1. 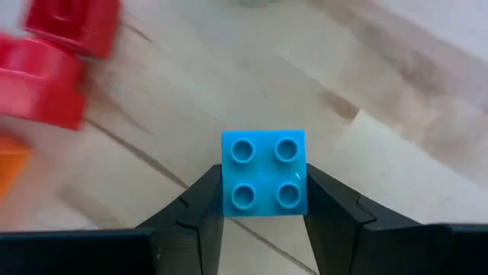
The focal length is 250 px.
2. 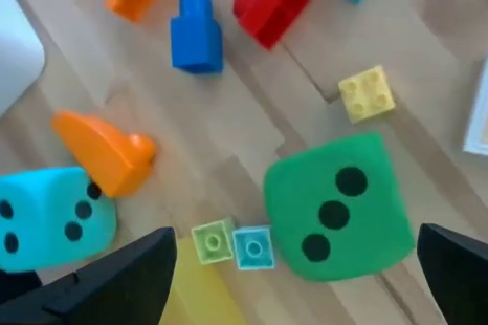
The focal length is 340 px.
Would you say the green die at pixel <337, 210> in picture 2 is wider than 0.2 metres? no
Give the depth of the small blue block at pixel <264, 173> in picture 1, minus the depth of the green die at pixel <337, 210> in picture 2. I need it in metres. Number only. -0.101
